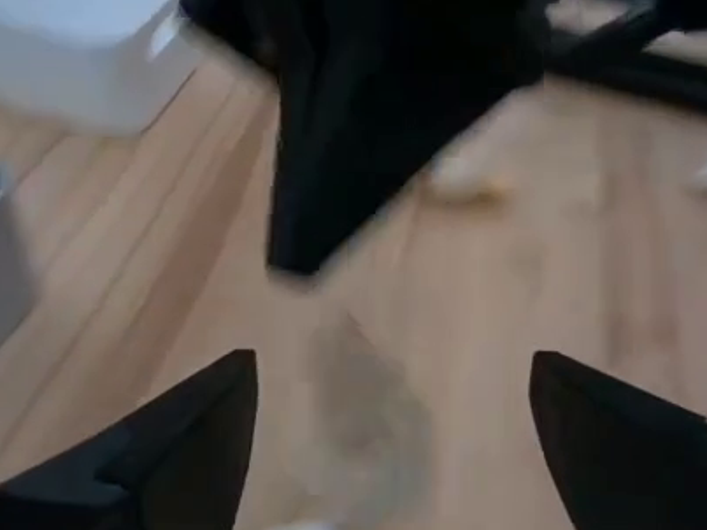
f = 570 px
how far away is the spot at pixel (232,457) from the camera in this shot
(Unit: meters) Tell me briefly.
Close to 0.088 m.

Tell me the distance from the viewpoint to the spot at pixel (488,176). (Unit: meters) Tell me briefly.
I'd say 0.434 m.

Range to the spot at pixel (502,358), in meters? Tell me briefly.
About 0.332 m from the camera.

Compute the norm of the vector from the spot at pixel (232,457) to the spot at pixel (72,90). (Unit: meters) Tell me briefly.
It comes to 0.363 m.

